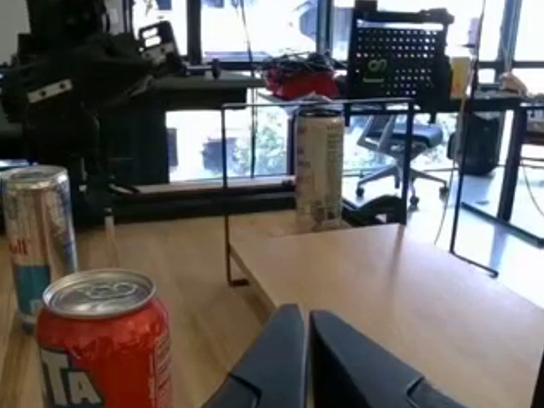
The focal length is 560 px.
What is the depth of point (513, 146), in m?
3.36
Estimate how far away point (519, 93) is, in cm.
290.4
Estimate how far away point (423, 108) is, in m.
2.55
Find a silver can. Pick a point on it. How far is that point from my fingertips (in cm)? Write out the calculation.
Where the fingertips would meet: at (322, 333), depth ≈ 10.9 cm
Silver can: at (318, 122), depth ≈ 62.4 cm
Forward = object depth - fingertip depth = 62.4 - 10.9 = 51.5 cm
Right of the fingertips ≈ 4.6 cm
Down from the fingertips ≈ -14.7 cm
Total distance = √(forward² + right² + down²) = √(51.5² + 4.6² + (-14.7)²) = 53.8 cm
